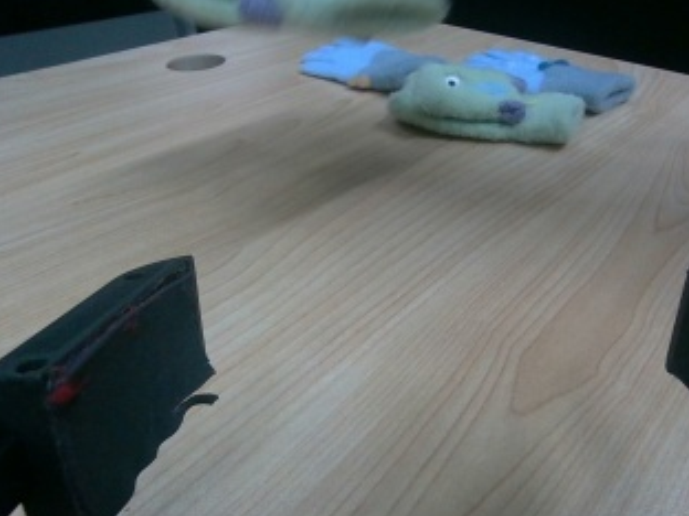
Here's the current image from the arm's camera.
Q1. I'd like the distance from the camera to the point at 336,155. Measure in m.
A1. Looks like 0.279 m.

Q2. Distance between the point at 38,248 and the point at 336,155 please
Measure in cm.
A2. About 15.1 cm.

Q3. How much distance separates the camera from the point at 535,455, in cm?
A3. Its depth is about 12.9 cm.

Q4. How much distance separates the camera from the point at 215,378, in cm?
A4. Maybe 15.9 cm.

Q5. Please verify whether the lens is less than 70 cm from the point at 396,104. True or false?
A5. True

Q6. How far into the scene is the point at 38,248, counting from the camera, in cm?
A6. The point at 38,248 sits about 22.3 cm away.

